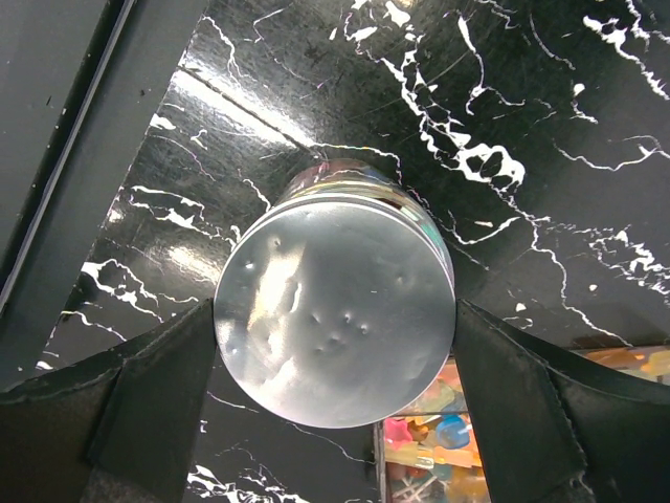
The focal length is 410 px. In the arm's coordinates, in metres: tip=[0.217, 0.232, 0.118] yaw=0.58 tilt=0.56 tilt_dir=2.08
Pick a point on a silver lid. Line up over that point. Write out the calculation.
Silver lid: at (336, 306)
Going straight down, the gripper lands at: (334, 309)
Gap right in the picture ≈ 0.001 m
Gap up in the picture ≈ 0.007 m
Picture right, in the arm's axes = (cos(yaw), sin(yaw)) = (cos(0.58), sin(0.58)) = (0.836, 0.548)
Picture up, in the arm's axes = (-sin(yaw), cos(yaw)) = (-0.548, 0.836)
Move = gap right × picture right + gap up × picture up = 0.001 × (0.836, 0.548) + 0.007 × (-0.548, 0.836) = (-0.003, 0.006) m
Target = tip + move = (0.217, 0.232) + (-0.003, 0.006) = (0.214, 0.238) m
Length of the move = √((-0.003)² + 0.006²) = 0.007 m
Lined up already (within 0.02 m)? 0.007 < 0.02, so yes
